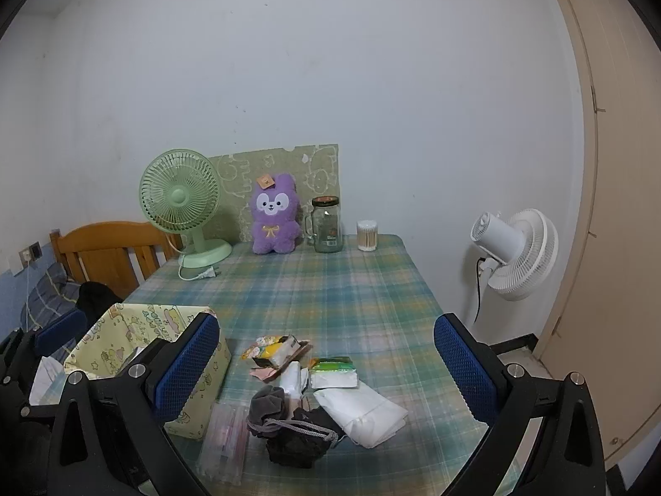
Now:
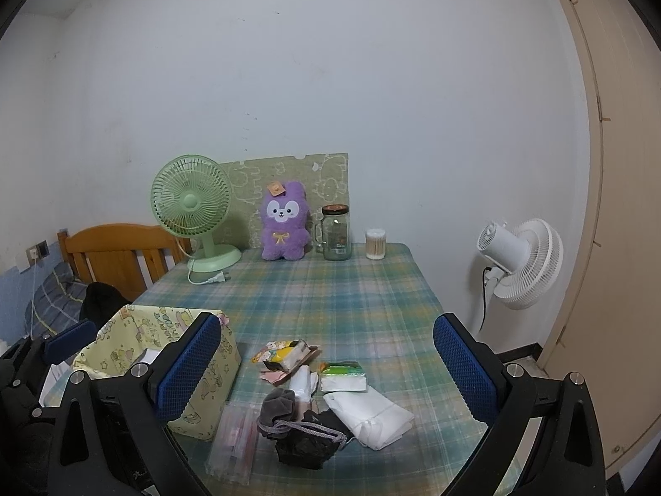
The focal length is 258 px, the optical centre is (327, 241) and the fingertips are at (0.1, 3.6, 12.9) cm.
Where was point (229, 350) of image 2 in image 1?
[218, 347]
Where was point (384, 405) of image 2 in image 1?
[376, 401]
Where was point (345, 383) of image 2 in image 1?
[335, 380]
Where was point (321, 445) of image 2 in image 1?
[312, 444]
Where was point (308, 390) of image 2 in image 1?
[298, 387]
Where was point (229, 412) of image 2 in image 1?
[219, 410]
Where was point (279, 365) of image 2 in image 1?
[268, 361]
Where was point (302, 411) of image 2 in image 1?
[293, 408]
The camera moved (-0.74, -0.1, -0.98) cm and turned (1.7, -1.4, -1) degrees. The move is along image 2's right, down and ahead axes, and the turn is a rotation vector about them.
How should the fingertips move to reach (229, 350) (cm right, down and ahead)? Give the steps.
Same point in image 1: (218, 347)
Lens distortion: too large to triangulate
Estimated depth ~ 31.5 cm
Right of the camera ~ -13.5 cm
Down from the camera ~ 15.1 cm
From the fingertips = (right, down, depth) - fingertips = (-13.5, 15.1, 31.5) - (0.1, 3.6, 12.9) = (-13.6, 11.5, 18.6) cm
Between the fingers? no
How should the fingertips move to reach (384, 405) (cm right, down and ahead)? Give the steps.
Same point in image 1: (376, 401)
Lens distortion: too large to triangulate
Estimated depth ~ 24.9 cm
Right of the camera ~ 6.6 cm
Down from the camera ~ 18.9 cm
From the fingertips = (right, down, depth) - fingertips = (6.6, 18.9, 24.9) - (0.1, 3.6, 12.9) = (6.5, 15.3, 12.0) cm
Between the fingers? no
